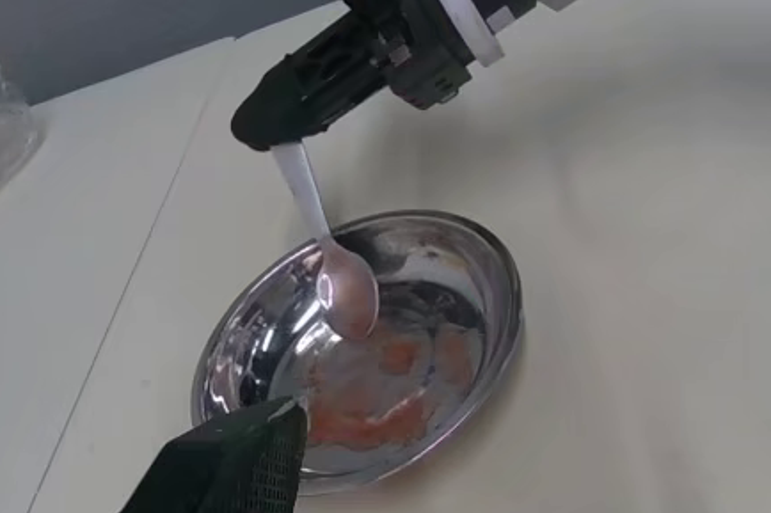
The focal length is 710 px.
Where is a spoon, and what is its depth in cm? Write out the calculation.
Location: (331, 244)
Opposite edges: (289, 145), (365, 336)
Apparent span = sqrt((365 - 289)^2 + (336 - 145)^2) = 206 px
Real span ≈ 9.2 cm
Distance = focal length * real span / apparent span = 710 * 9.2 / 206 = 31.7 cm
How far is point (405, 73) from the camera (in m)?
0.275
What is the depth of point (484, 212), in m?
0.336
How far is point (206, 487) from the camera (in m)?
0.068
